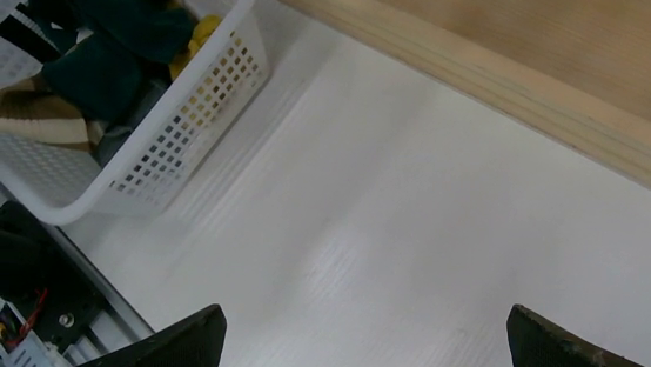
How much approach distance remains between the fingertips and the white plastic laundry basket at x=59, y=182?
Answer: 0.228 metres
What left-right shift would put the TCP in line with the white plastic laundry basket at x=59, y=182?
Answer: 0.278 metres left
